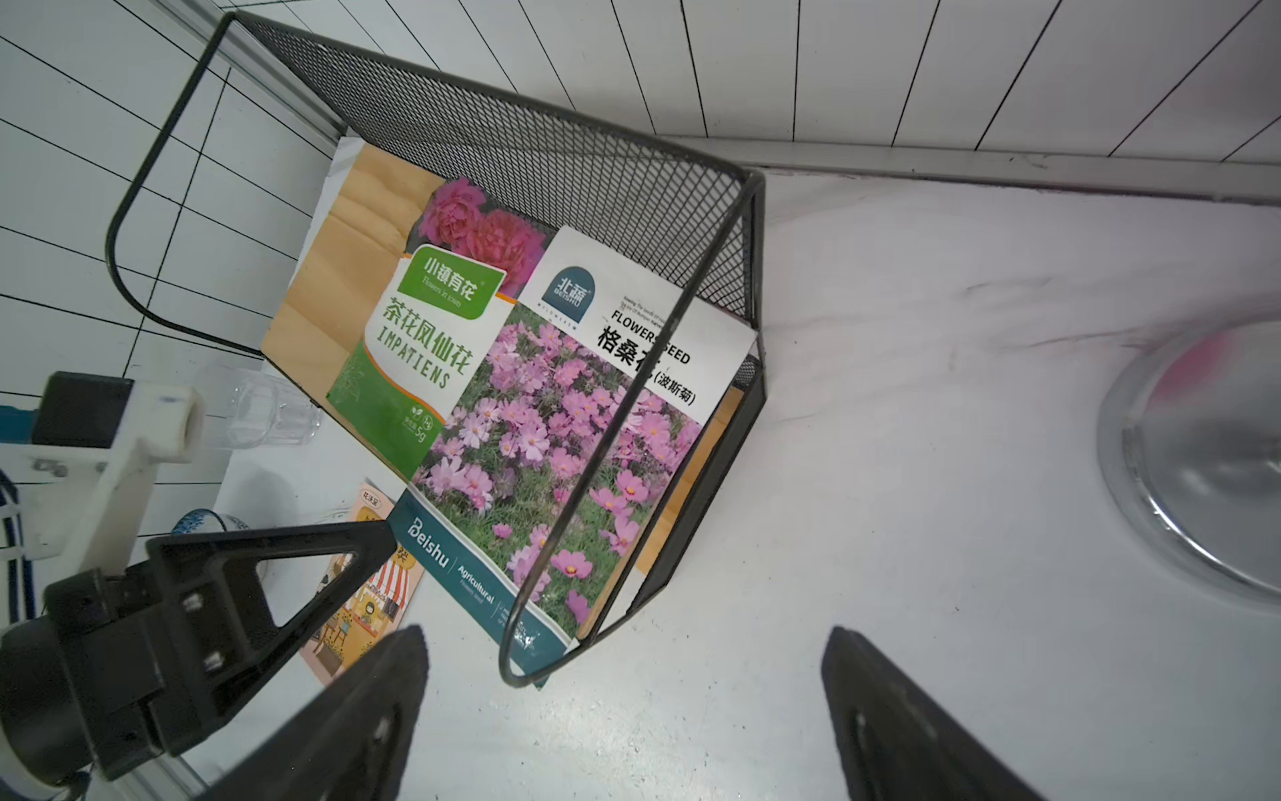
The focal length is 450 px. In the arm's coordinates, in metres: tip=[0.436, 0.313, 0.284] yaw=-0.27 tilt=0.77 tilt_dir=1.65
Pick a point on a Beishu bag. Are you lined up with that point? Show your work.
Beishu bag: at (528, 428)
Spot straight below the gripper: (738, 561)
Offset right in the picture ≈ -0.081 m
Offset up in the picture ≈ 0.067 m
Picture right, in the arm's axes = (cos(yaw), sin(yaw)) = (cos(-0.27), sin(-0.27)) = (0.964, -0.267)
Picture up, in the arm's axes = (-sin(yaw), cos(yaw)) = (0.267, 0.964)
Move = offset right × picture right + offset up × picture up = -0.081 × (0.964, -0.267) + 0.067 × (0.267, 0.964) = (-0.060, 0.086) m
New position = tip + move = (0.436, 0.313) + (-0.060, 0.086) = (0.376, 0.399) m
Length of the move = √((-0.060)² + 0.086²) = 0.105 m
Lined up (within 0.02 m)? 0.105 ≥ 0.02, so no
